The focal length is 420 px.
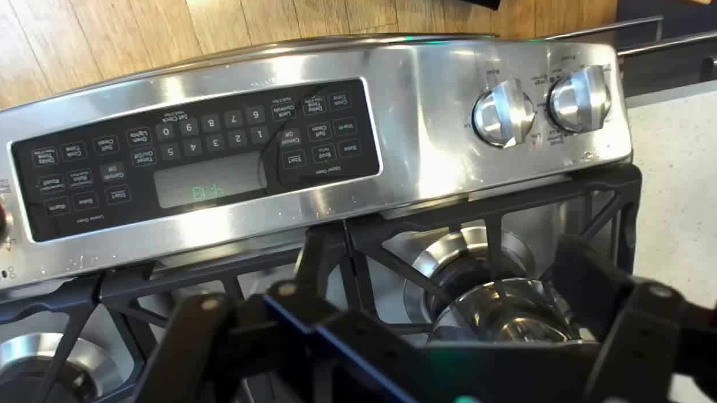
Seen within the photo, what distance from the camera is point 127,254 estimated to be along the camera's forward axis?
0.361m

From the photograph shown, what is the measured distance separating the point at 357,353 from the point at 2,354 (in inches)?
17.81

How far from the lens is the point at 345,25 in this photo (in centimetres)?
38.4

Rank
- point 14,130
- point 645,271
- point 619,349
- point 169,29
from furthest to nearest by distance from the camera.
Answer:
point 645,271 → point 169,29 → point 14,130 → point 619,349

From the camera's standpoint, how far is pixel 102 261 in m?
0.359

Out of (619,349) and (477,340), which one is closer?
(619,349)

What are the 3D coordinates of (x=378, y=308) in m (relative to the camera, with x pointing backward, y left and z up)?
(-0.431, -0.021, -0.110)

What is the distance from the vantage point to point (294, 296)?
0.113 metres

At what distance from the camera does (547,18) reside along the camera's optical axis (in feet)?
1.316

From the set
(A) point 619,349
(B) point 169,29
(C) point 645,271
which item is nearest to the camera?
(A) point 619,349

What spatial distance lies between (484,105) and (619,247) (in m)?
0.219

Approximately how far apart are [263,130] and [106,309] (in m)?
0.205

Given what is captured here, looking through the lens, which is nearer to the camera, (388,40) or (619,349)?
(619,349)

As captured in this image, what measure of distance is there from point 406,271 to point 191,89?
239 mm

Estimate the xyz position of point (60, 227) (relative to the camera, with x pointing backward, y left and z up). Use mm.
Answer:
(-353, 249, -22)

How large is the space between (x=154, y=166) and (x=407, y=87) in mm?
222

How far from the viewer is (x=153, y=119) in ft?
1.129

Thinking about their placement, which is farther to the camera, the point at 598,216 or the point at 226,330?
the point at 598,216

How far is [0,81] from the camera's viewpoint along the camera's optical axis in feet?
1.236

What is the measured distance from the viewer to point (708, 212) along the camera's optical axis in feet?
1.553

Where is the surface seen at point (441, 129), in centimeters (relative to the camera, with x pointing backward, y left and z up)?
(-36.9, -7.2, 6.3)

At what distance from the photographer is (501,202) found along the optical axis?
386mm

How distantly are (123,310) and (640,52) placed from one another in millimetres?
524
